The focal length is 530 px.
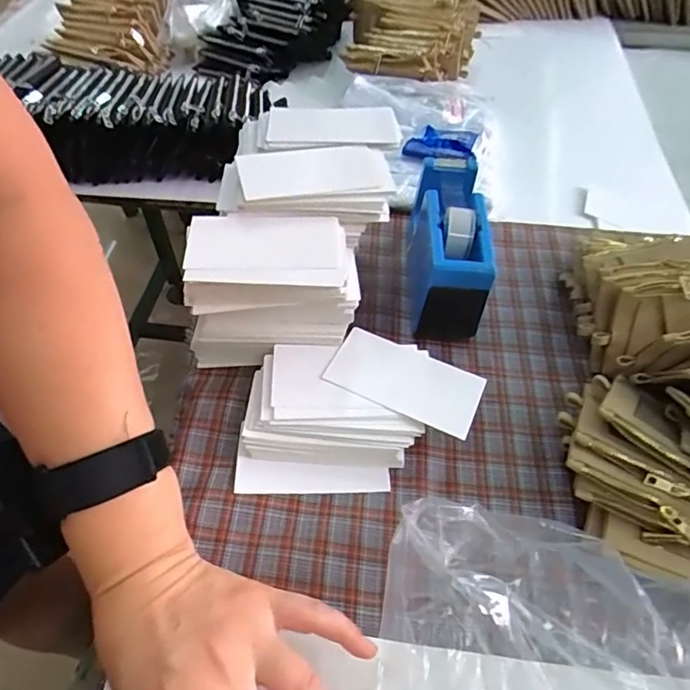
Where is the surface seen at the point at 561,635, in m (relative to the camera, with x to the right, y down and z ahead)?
(0.116, 0.155, 0.283)

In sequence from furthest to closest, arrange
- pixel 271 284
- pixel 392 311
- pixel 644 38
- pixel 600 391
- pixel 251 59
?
pixel 644 38, pixel 251 59, pixel 392 311, pixel 600 391, pixel 271 284

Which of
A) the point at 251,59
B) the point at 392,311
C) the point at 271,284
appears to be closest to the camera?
the point at 271,284

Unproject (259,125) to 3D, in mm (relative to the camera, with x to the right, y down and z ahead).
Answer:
(-67, -173, 418)

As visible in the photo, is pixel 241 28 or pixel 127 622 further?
pixel 241 28

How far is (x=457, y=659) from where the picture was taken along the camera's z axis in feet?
0.91

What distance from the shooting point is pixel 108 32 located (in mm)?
639

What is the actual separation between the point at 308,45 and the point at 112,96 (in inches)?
11.28

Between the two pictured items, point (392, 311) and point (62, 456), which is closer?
point (62, 456)

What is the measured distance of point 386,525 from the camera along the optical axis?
12.71 inches

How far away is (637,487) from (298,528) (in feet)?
0.67

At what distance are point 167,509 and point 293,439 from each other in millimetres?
92

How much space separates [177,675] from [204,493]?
0.12m

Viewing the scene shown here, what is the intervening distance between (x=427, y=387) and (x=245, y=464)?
0.13 m

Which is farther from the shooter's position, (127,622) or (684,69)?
(684,69)

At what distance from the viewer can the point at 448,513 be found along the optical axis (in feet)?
0.99

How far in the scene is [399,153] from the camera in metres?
0.53

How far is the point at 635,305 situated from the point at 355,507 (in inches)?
9.38

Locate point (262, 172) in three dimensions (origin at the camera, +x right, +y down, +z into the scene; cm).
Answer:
(-6.4, -13.5, 41.4)

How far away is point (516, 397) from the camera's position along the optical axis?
0.39 meters

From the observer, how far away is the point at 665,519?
305 millimetres

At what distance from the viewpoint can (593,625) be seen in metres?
0.28

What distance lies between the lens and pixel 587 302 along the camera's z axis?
1.361ft
